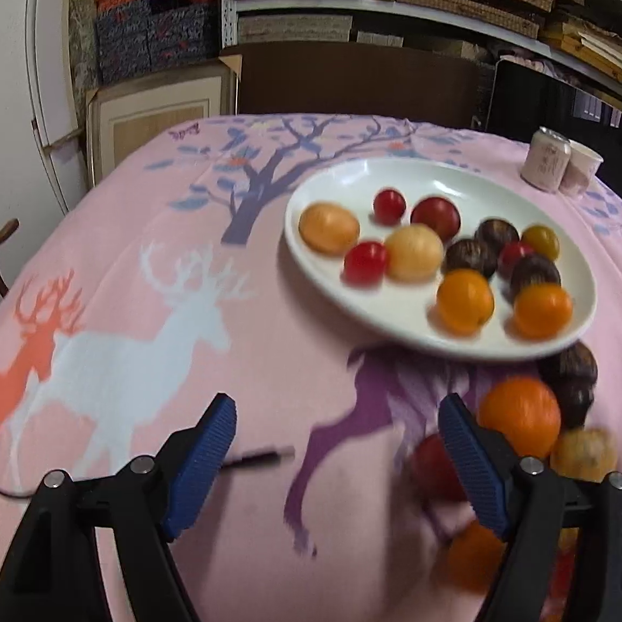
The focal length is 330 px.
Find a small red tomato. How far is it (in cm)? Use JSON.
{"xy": [390, 206], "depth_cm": 26.1}
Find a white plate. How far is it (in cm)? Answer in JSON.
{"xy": [393, 308], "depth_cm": 21.1}
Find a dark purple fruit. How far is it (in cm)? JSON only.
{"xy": [468, 252], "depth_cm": 22.1}
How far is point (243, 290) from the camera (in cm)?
22.3
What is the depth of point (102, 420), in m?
0.14
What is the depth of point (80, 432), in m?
0.14
